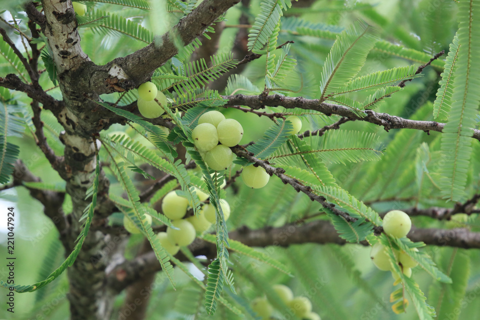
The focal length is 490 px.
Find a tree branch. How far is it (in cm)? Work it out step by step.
Pixel: (43, 143)
Edge pixels: (30, 103), (63, 178)
Size in the image = √((63 − 30)² + (178 − 103)²) = 82 px
Actual size ≈ 8.2 cm
Distance = focal length × actual size ÷ size in the image = 490 × 8.2 ÷ 82 = 49.0 cm
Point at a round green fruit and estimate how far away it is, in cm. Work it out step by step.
Pixel: (255, 176)
Edge pixels: (241, 172), (268, 181)
Size in the image = √((268 − 241)² + (181 − 172)²) = 28 px
Actual size ≈ 2.1 cm
Distance = focal length × actual size ÷ size in the image = 490 × 2.1 ÷ 28 = 36.8 cm
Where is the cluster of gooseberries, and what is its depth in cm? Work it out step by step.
Pixel: (396, 230)
Edge pixels: (395, 280), (397, 210)
Size in the image = √((397 − 395)² + (280 − 210)²) = 70 px
Actual size ≈ 5.6 cm
Distance = focal length × actual size ÷ size in the image = 490 × 5.6 ÷ 70 = 39.2 cm
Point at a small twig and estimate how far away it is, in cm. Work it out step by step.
Pixel: (295, 185)
Edge pixels: (234, 148), (379, 232)
Size in the image = √((379 − 234)² + (232 − 148)²) = 168 px
Actual size ≈ 12.4 cm
Distance = focal length × actual size ÷ size in the image = 490 × 12.4 ÷ 168 = 36.2 cm
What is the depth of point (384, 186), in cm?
63.9
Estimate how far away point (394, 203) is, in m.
0.65
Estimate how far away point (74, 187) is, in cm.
50.6
